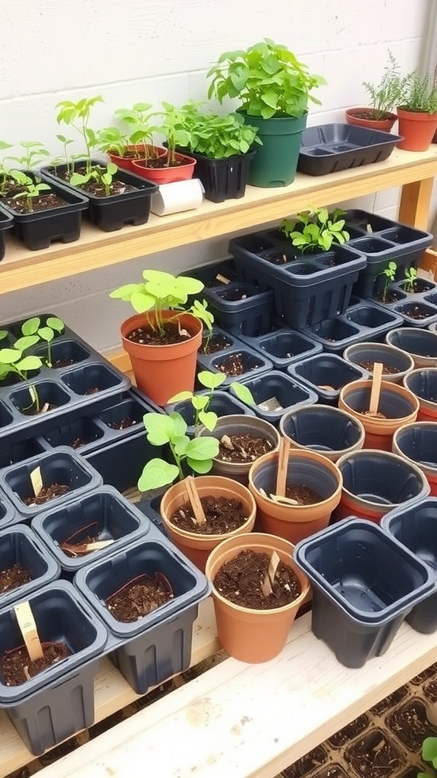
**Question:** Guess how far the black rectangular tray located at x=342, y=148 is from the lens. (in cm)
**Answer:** About 162 cm.

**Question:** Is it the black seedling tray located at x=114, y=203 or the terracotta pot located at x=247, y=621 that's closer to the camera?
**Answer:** The terracotta pot.

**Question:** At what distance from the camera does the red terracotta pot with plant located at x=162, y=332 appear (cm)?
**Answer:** About 135 cm.

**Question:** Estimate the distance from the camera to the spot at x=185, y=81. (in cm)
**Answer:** About 146 cm.

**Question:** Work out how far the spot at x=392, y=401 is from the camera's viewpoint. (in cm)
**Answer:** About 140 cm.

